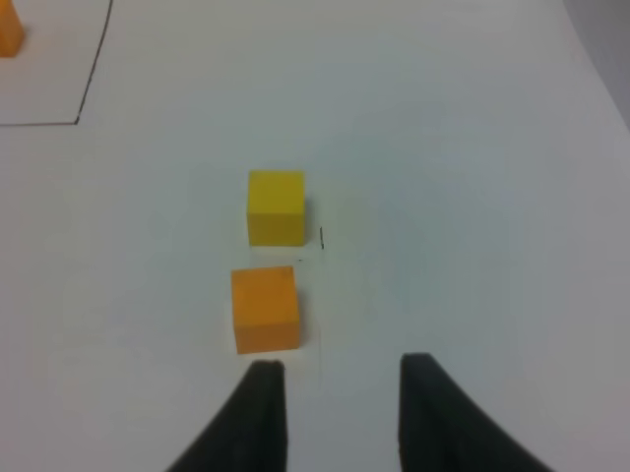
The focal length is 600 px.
[INFO] depth of pixel (205, 124): 50 centimeters
[INFO] sensor-to-orange block @ (264, 308) distance: 36 centimeters
[INFO] pixel (205, 124) to pixel (378, 151) dist: 14 centimeters
[INFO] depth to the yellow block @ (277, 206): 40 centimeters
[INFO] pixel (594, 290) vs pixel (210, 383) depth delta: 6 centimeters
